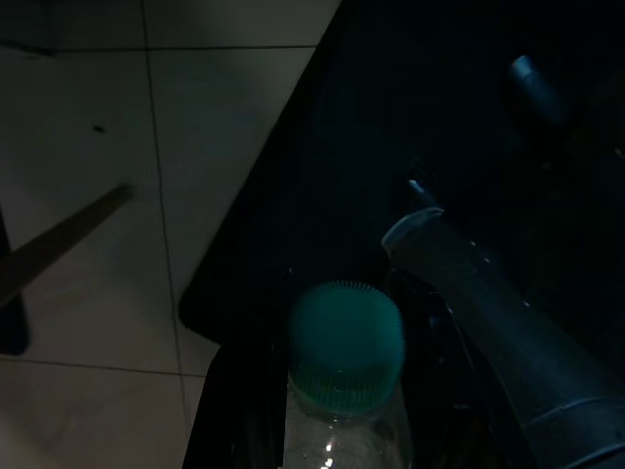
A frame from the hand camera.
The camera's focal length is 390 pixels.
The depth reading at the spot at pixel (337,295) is 91 mm.
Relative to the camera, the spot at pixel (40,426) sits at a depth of 854 mm.
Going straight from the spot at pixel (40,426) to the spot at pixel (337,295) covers 1057 mm.
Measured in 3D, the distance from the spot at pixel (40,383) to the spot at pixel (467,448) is 1015 mm.
